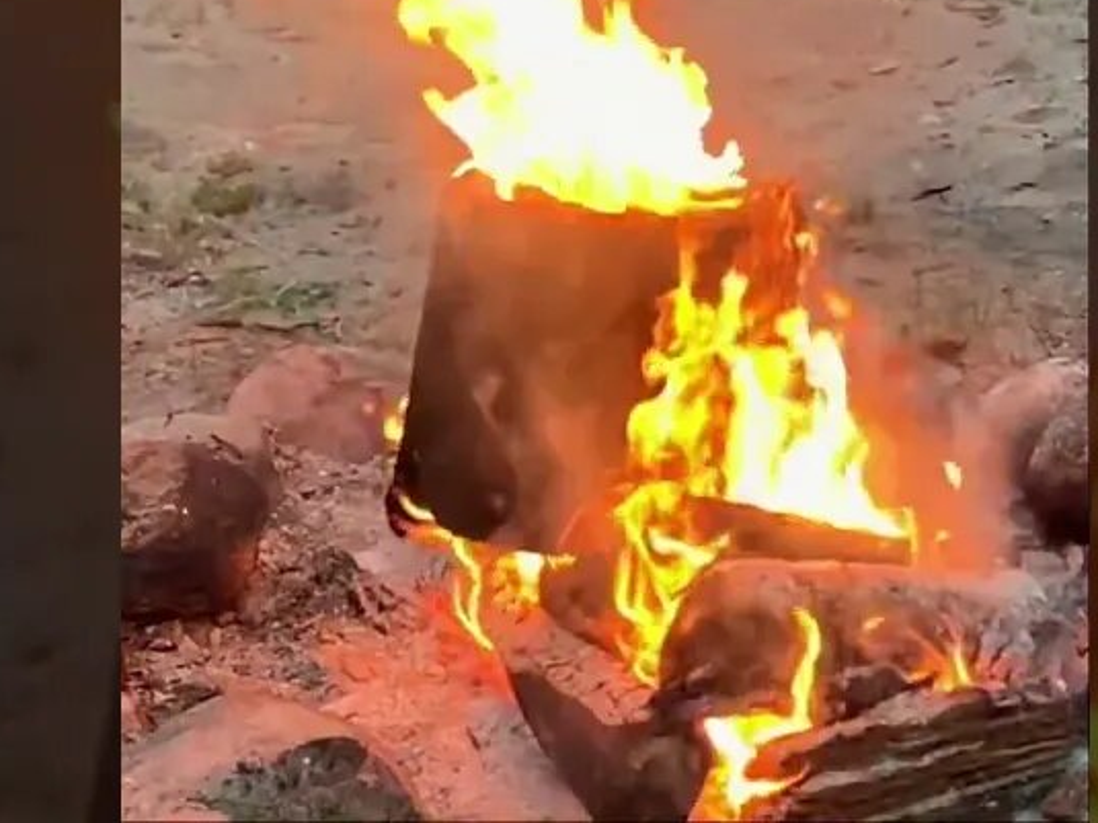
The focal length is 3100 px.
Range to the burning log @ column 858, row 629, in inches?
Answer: 101.9 inches
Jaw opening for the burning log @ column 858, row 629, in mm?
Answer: 114 millimeters
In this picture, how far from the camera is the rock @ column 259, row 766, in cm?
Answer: 256.3 centimeters
